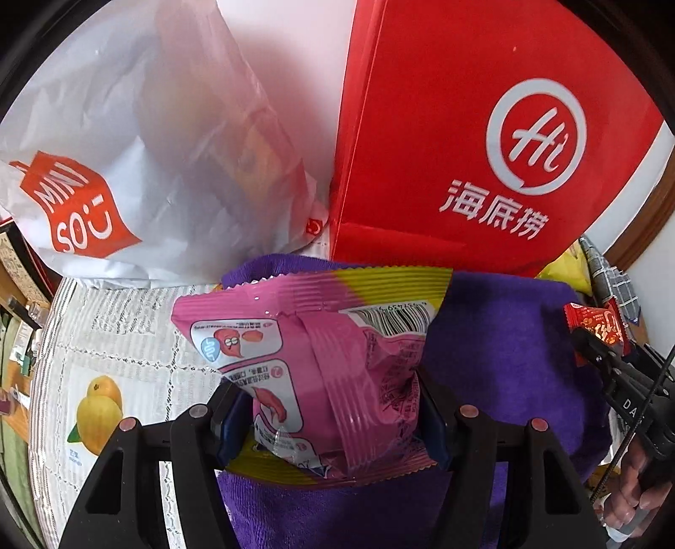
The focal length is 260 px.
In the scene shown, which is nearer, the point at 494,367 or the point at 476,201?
the point at 476,201

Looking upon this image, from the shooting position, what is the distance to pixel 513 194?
0.14m

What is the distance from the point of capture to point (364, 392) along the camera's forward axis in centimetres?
7.0

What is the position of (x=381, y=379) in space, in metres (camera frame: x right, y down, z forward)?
(0.015, 0.026, 0.074)

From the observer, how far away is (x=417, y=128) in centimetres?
11.0

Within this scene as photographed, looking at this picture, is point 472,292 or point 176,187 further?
point 472,292

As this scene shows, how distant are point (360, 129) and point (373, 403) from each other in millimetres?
123

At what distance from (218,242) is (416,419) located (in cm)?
13.5

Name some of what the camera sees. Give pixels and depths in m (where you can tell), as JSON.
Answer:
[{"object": "red pack", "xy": [595, 327]}, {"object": "white bag", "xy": [139, 139], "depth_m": 0.066}, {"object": "red bag", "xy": [485, 139], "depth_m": 0.108}, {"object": "purple cloth", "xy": [502, 359], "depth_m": 0.185}, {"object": "pink pack", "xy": [314, 363], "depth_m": 0.071}]

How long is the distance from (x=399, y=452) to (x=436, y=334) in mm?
126

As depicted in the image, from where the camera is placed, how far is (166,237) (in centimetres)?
11.7

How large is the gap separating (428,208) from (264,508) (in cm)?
19.8

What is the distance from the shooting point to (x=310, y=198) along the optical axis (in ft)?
0.72

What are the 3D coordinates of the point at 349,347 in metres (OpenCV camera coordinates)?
(0.005, 0.015, 0.073)

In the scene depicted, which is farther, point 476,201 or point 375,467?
point 476,201

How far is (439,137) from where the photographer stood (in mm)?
113

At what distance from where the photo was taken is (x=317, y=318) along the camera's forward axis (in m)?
0.08

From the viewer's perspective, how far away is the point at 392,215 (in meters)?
0.16
